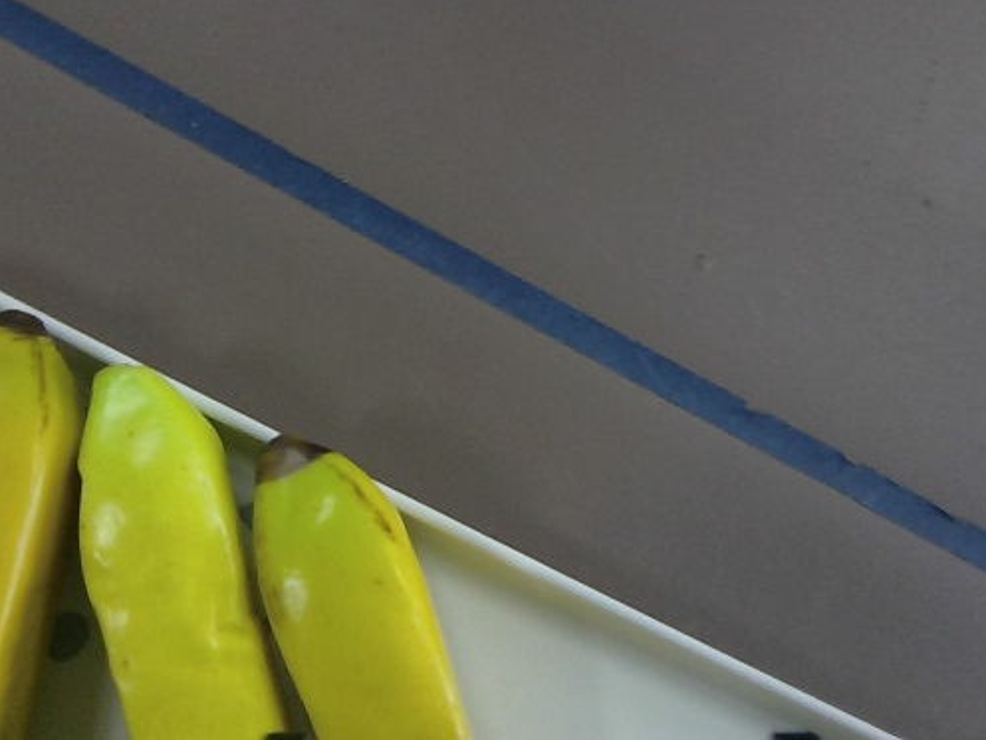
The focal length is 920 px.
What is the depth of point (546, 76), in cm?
24.6
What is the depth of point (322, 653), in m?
0.183
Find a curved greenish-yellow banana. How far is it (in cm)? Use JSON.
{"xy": [163, 546], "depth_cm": 18.1}
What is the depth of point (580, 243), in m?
0.241
